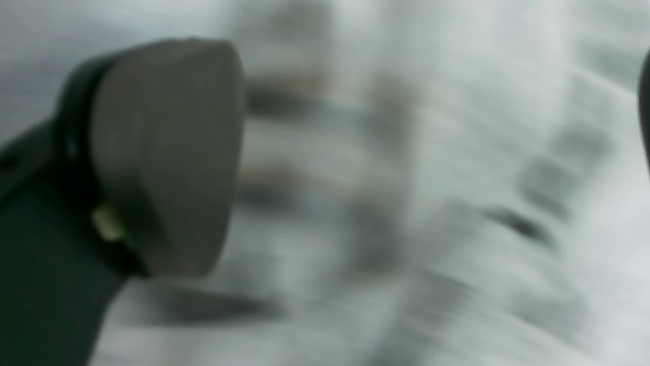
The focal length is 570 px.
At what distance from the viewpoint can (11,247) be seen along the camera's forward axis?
2.77 inches

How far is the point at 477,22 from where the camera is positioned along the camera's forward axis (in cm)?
22.7

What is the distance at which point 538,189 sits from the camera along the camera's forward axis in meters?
0.221

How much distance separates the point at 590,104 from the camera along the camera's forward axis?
223mm

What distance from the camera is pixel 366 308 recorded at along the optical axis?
0.221m

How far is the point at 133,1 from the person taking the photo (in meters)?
0.232

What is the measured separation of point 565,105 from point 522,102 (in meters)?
0.019

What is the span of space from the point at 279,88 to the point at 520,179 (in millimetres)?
103

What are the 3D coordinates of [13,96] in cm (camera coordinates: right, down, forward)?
(-11.2, -3.3, 23.0)

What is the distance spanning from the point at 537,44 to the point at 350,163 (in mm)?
94

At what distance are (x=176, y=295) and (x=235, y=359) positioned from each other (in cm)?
3.1

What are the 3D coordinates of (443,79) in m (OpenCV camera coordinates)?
(0.049, -0.042, 0.225)

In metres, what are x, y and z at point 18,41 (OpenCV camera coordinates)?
(-0.112, -0.054, 0.232)

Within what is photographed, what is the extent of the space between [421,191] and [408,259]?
0.027 meters

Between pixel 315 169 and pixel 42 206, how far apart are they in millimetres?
154

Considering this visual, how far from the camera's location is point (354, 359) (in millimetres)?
221

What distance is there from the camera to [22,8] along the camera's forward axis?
233mm

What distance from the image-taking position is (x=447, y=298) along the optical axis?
8.67 inches
